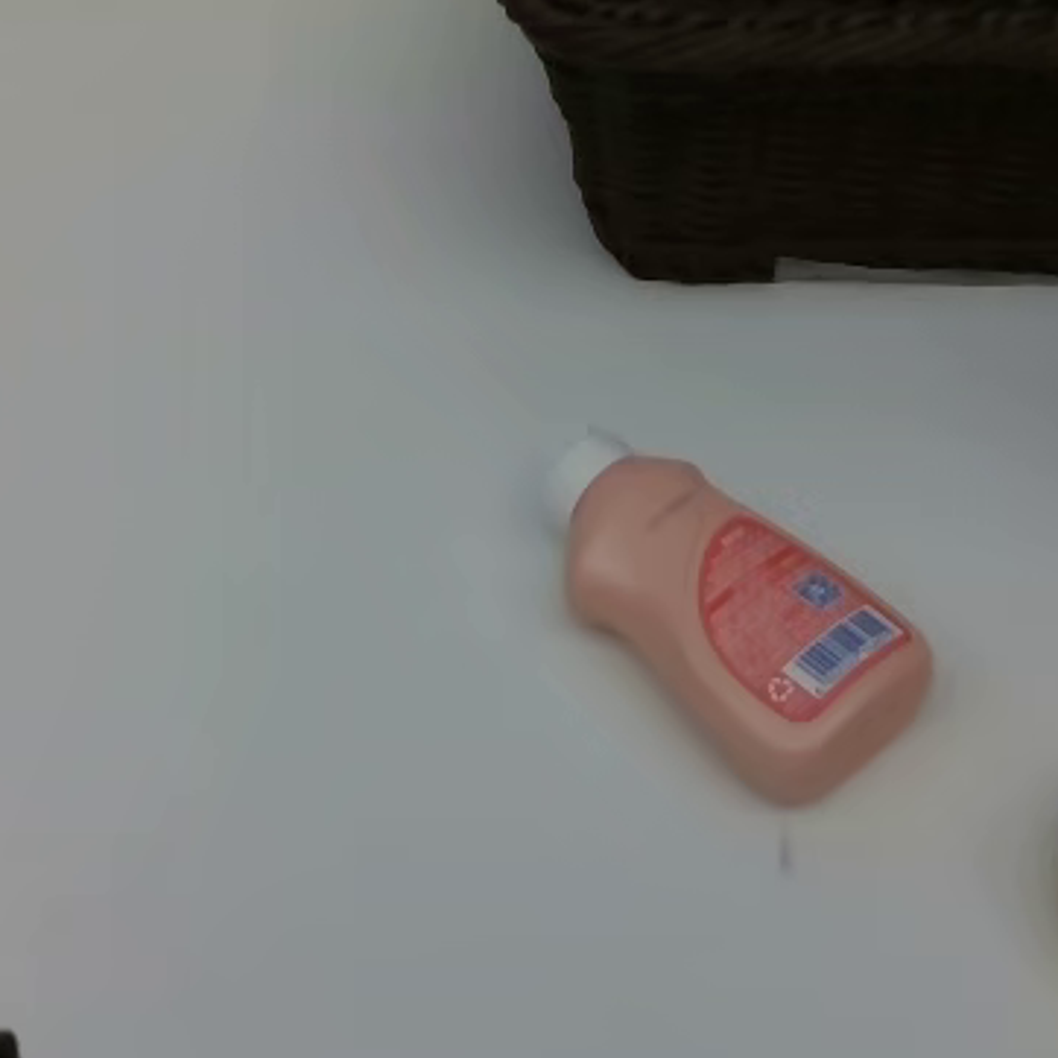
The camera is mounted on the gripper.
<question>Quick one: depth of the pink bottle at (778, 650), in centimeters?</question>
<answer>41.0 cm.</answer>
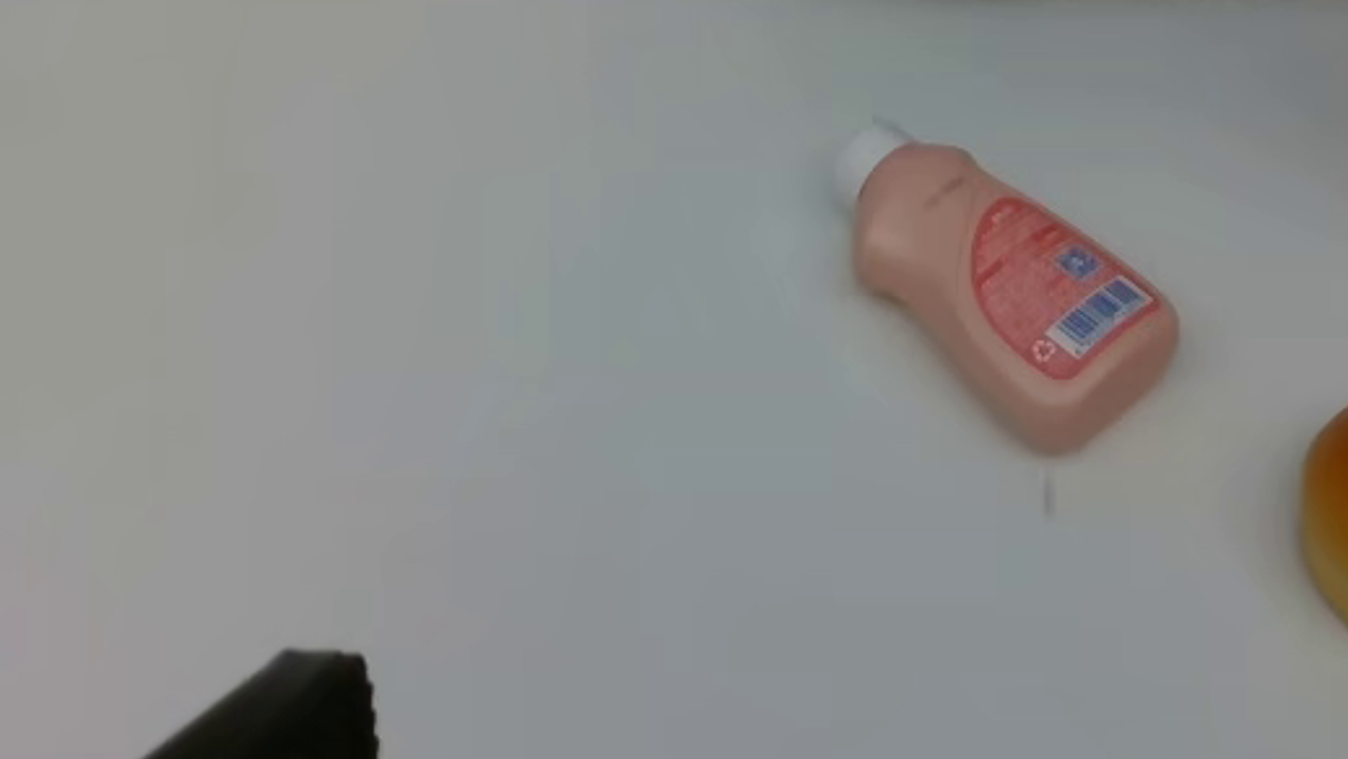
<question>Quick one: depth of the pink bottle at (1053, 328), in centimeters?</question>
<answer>40.7 cm.</answer>
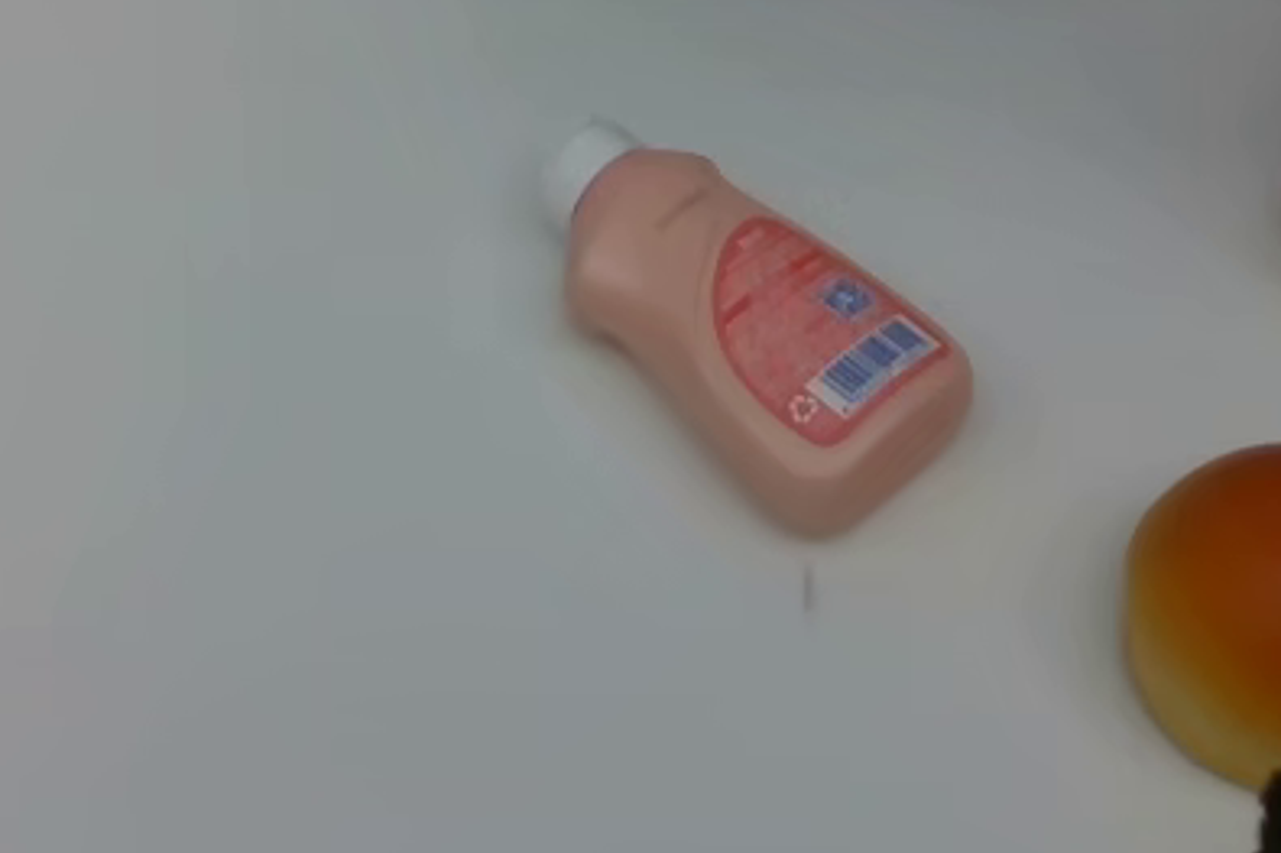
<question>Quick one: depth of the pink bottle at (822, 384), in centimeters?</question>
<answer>40.6 cm.</answer>
